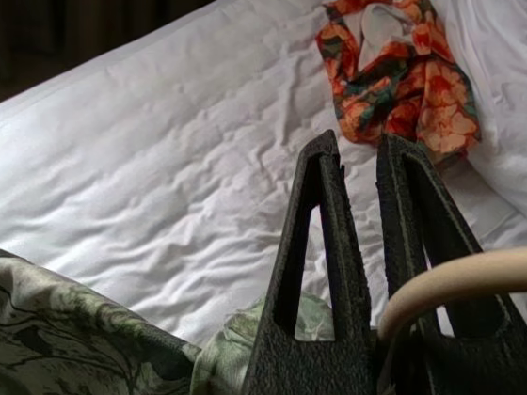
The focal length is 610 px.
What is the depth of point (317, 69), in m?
1.16
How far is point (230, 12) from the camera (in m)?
1.20
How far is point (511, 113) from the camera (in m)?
1.00
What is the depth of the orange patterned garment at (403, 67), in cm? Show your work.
Actual size ~ 22.5 cm
Endpoints: (331, 87), (452, 54)
Size in pixels = sqrt((452 - 331)**2 + (87 - 54)**2) = 125 px
Distance from the camera = focal length * actual size / size in pixels = 610 * 22.5 / 125 = 109.8 cm
